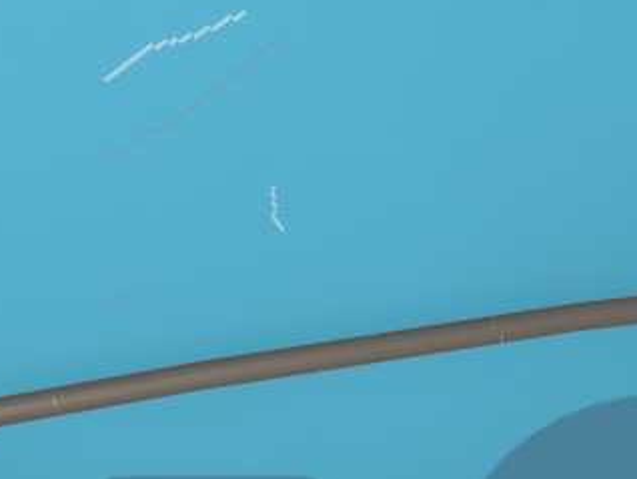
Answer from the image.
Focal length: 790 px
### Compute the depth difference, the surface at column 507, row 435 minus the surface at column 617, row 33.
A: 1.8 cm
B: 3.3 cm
B

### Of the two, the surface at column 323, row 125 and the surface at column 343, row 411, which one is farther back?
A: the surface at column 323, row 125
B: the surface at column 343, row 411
B

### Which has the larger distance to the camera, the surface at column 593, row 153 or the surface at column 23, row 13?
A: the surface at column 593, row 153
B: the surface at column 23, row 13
A

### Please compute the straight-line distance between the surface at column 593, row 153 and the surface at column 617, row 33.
2.1 cm

